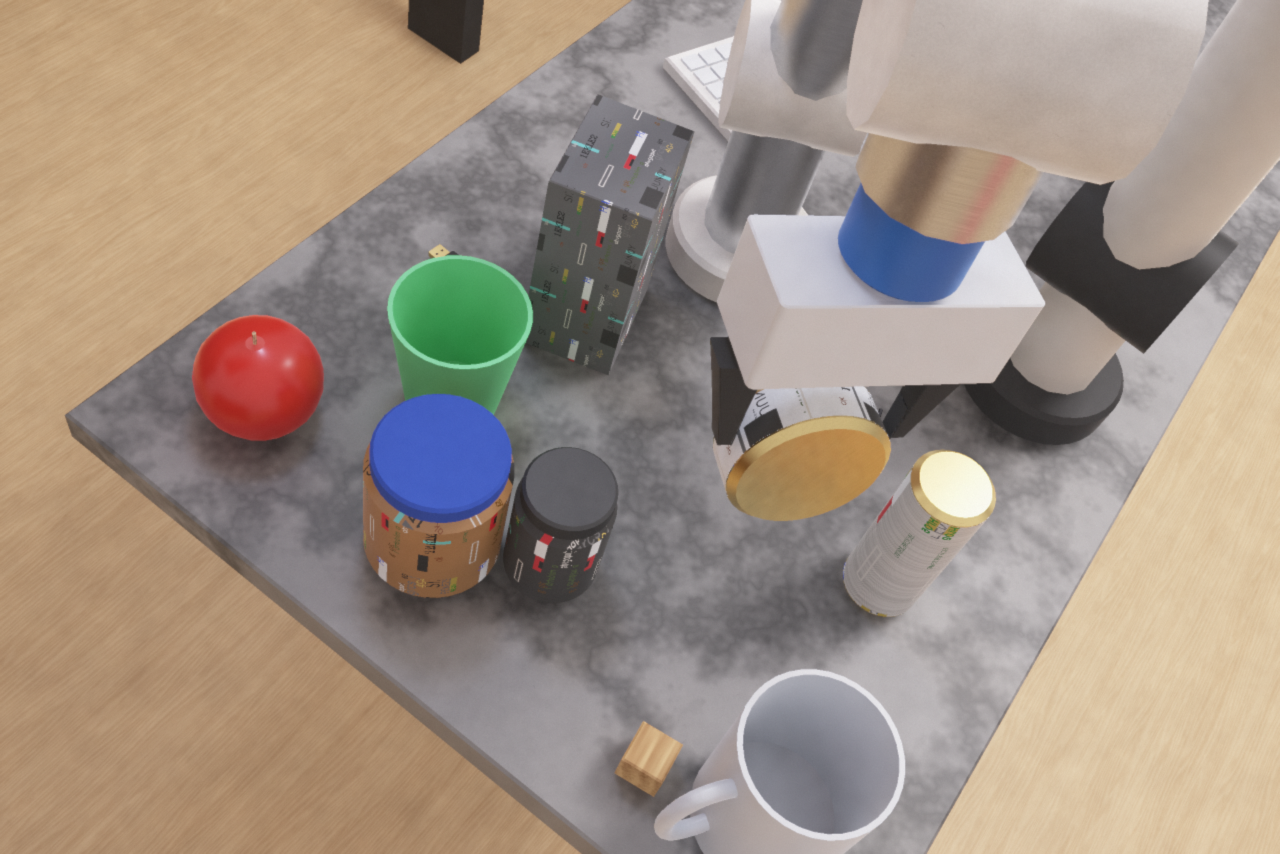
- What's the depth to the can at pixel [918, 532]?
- Approximately 73.4 cm
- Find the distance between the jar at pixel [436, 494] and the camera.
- Approximately 68.7 cm
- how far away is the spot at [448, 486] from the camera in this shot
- Approximately 69.1 cm
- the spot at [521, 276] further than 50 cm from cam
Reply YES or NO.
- YES
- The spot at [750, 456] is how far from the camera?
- Approximately 58.8 cm
